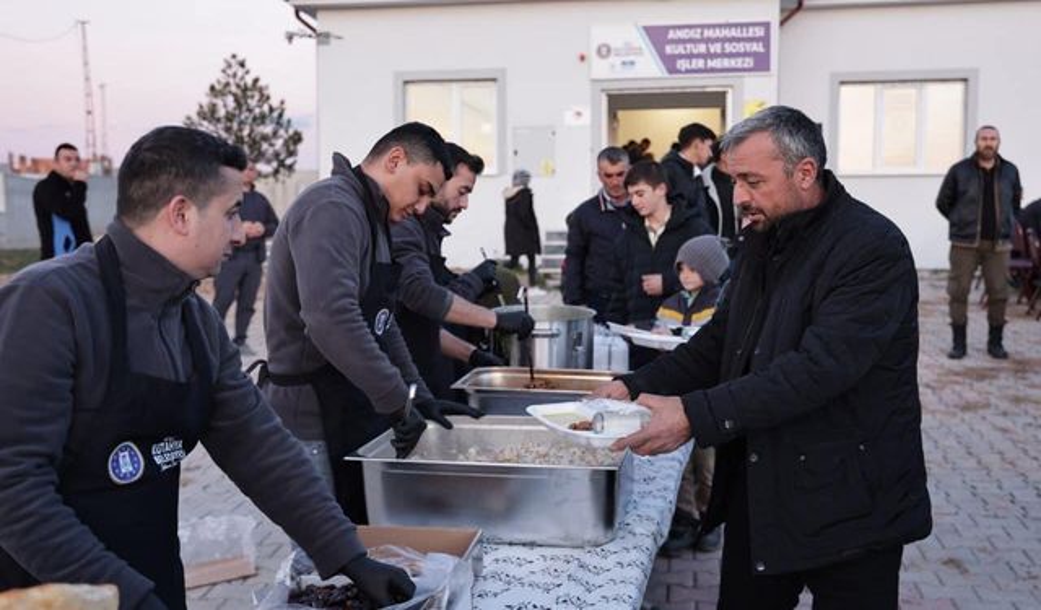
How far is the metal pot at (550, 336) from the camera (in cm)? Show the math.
Edge pixels: (516, 342), (593, 342)
Actual size ≈ 30.2 cm
Size in pixels = 593 - 516 = 77 px
Focal length ≈ 1030 px
Distance = focal length × actual size / size in pixels = 1030 × 30.2 / 77 = 404.0 cm
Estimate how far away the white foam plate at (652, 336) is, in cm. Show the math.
Edge pixels: (607, 325), (698, 330)
Actual size ≈ 34.8 cm
Size in pixels = √((698 - 607)² + (330 - 325)²) = 91 px
Distance = focal length × actual size / size in pixels = 1030 × 34.8 / 91 = 393.9 cm
